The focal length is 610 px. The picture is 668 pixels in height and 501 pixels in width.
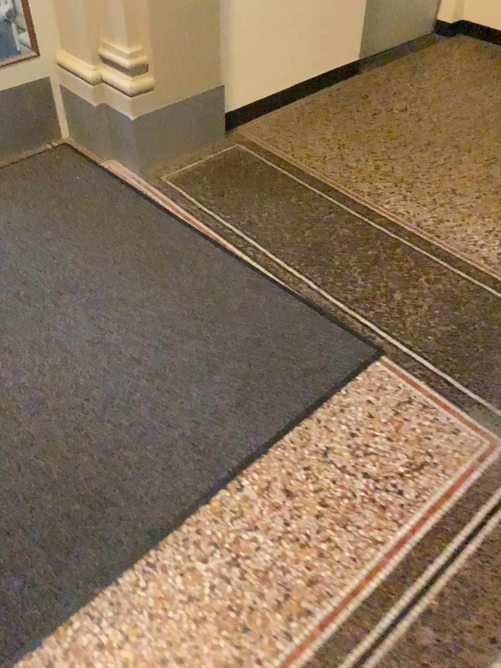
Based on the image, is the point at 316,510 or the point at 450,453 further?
the point at 450,453

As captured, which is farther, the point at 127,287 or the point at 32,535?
the point at 127,287

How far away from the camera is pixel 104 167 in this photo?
113 inches

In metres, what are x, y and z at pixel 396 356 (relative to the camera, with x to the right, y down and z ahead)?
(0.49, 0.07, 2.04)

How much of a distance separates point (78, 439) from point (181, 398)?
0.33 metres

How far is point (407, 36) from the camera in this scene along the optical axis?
13.0ft

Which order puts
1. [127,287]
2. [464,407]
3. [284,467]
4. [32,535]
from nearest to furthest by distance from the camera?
[32,535] < [284,467] < [464,407] < [127,287]

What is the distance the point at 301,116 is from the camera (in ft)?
10.8

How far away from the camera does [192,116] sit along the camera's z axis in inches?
113

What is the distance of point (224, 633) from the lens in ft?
4.70

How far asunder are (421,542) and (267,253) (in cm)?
126

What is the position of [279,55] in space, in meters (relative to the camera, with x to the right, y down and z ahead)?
(0.15, -1.46, 3.13)

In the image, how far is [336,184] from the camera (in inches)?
110

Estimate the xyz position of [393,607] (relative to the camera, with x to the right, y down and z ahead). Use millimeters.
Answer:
(341, 653, 1476)

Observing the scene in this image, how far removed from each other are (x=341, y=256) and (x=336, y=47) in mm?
1618

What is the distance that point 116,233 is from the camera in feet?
8.21

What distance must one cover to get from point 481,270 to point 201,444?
1.32 meters

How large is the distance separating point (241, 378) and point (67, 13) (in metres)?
1.88

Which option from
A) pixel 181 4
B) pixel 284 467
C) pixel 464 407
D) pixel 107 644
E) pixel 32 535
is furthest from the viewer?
pixel 181 4

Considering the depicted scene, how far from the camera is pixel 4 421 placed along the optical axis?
1.82 meters

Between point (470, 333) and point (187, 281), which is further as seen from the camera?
point (187, 281)

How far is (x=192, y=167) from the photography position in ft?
9.41

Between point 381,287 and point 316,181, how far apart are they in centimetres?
77
